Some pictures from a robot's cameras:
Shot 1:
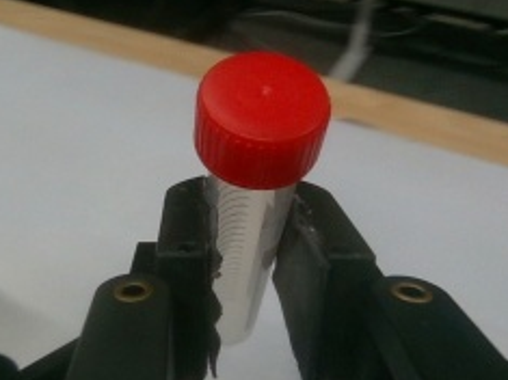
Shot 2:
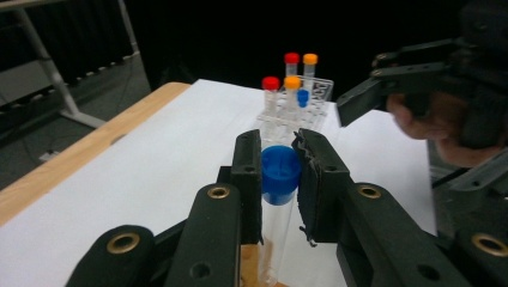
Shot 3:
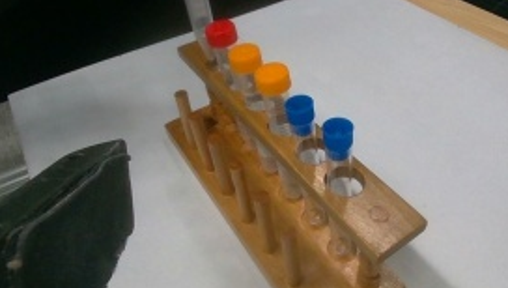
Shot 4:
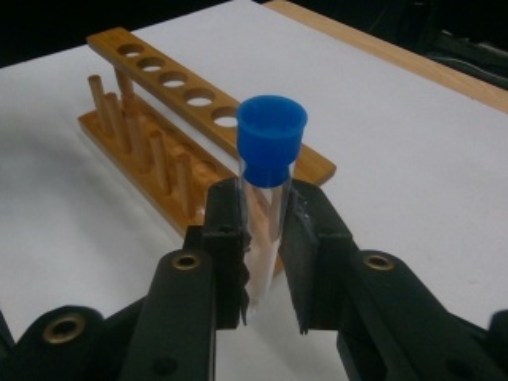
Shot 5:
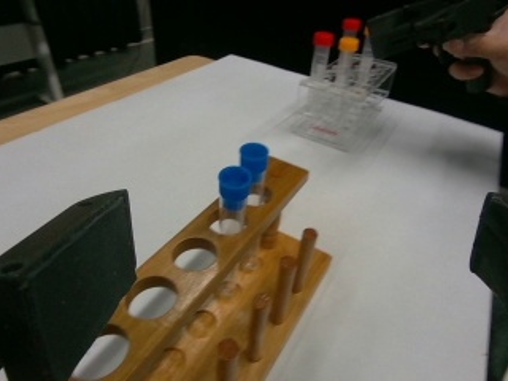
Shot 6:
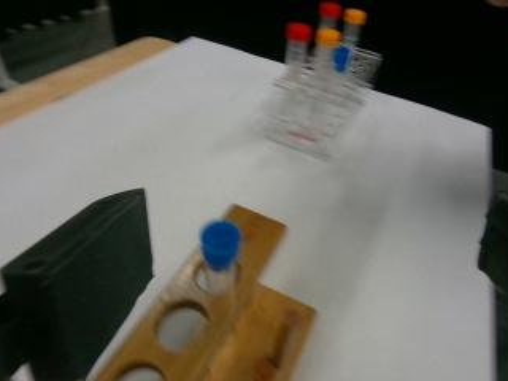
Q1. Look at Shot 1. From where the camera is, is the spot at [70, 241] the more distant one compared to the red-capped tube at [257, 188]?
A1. yes

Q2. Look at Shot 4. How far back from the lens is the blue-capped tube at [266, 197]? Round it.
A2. The depth is 8 cm.

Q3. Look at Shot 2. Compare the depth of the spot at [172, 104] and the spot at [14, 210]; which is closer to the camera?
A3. The spot at [14, 210] is the nearer one.

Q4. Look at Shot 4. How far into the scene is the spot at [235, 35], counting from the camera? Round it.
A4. Estimated at 50 cm.

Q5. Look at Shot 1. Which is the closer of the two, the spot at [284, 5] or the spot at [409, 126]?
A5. The closer one is the spot at [409, 126].

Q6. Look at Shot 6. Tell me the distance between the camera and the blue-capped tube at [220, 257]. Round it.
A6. That's 14 cm.

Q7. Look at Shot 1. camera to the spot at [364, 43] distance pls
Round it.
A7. Depth: 177 cm.

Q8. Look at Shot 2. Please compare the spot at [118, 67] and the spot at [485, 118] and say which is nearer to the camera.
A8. The spot at [485, 118], by the look of it.

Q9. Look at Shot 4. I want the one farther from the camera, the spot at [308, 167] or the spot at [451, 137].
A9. the spot at [451, 137]

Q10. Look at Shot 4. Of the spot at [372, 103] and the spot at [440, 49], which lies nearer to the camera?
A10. Going with the spot at [372, 103].

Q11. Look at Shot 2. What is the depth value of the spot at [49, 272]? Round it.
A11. The spot at [49, 272] sits about 28 cm away.

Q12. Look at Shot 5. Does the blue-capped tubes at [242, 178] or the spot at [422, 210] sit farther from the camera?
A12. The spot at [422, 210], it's more distant.

